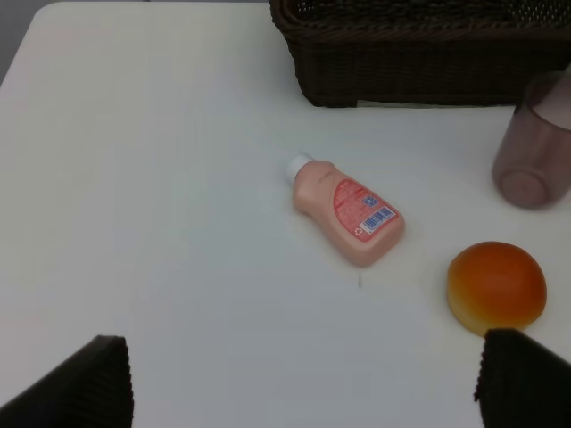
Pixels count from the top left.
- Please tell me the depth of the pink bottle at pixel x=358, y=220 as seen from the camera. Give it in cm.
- About 40.9 centimetres.
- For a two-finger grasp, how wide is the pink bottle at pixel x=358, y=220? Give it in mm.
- 47 millimetres wide.
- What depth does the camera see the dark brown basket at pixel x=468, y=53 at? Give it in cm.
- Depth: 46.5 centimetres.
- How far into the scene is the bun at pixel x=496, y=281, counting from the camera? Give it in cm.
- That's 36.5 centimetres.
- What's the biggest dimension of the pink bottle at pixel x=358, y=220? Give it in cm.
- 11.1 centimetres or so.
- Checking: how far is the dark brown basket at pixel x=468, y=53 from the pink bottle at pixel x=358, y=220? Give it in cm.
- It comes to 18.3 centimetres.
